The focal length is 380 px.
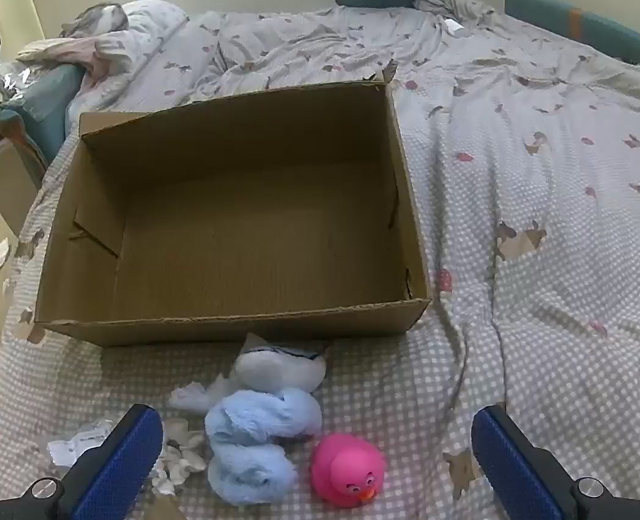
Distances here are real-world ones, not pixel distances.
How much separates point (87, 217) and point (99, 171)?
0.174 ft

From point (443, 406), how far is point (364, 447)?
62 mm

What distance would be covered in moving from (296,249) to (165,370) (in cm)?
15.4

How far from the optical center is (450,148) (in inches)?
17.36

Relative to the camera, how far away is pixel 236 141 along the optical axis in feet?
1.09

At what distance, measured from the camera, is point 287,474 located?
6.92 inches

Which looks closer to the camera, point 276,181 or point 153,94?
point 276,181

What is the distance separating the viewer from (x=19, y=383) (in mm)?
274

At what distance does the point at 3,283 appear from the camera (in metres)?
1.09

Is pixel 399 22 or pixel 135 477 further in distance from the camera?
pixel 399 22

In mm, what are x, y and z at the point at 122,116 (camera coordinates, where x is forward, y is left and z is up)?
(368, 225, 172)

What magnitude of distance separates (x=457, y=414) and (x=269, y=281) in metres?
0.19

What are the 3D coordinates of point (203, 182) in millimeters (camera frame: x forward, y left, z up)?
(379, 123, 83)

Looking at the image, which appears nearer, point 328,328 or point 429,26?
point 328,328

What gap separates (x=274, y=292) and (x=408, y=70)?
2.287ft

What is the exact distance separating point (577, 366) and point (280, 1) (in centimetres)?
175.4

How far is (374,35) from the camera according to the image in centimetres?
110.5

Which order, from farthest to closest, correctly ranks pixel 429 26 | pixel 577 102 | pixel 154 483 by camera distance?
pixel 429 26
pixel 577 102
pixel 154 483

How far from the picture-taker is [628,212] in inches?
13.43

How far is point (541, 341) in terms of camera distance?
0.25 m

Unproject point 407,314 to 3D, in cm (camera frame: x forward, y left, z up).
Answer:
(23.2, -5.5, -3.4)

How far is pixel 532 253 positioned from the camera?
12.49 inches

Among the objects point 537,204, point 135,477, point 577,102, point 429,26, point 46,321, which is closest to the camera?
point 135,477
